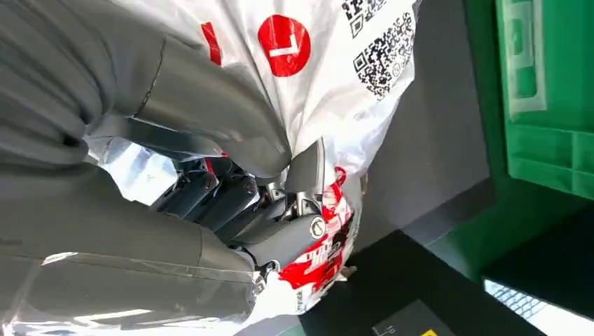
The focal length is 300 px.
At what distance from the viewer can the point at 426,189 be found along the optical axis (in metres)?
0.40

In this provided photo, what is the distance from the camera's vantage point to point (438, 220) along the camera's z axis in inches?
16.73

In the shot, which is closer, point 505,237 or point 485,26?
point 485,26

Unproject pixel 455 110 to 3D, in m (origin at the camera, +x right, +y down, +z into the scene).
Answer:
(0.195, -0.074, 0.371)

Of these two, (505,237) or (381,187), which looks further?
(505,237)

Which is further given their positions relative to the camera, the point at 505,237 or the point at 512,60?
the point at 505,237

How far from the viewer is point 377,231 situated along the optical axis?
38.5 centimetres

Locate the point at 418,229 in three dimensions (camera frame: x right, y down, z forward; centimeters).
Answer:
(16.6, 8.2, 41.5)

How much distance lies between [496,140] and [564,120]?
3.64 inches

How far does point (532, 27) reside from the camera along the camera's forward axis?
0.33 m

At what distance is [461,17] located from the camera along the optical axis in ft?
1.07

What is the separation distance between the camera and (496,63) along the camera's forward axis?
379 millimetres

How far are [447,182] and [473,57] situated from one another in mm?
158

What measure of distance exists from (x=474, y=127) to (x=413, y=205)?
130 millimetres

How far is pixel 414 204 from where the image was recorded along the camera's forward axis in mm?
396

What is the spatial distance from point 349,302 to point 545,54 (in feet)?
1.12

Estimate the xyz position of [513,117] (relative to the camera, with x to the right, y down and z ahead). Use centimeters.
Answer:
(28.0, -6.9, 39.0)

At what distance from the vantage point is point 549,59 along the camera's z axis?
327 mm

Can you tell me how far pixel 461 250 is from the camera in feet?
1.55

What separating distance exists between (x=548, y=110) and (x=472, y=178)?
119 millimetres

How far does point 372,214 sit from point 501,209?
0.818ft
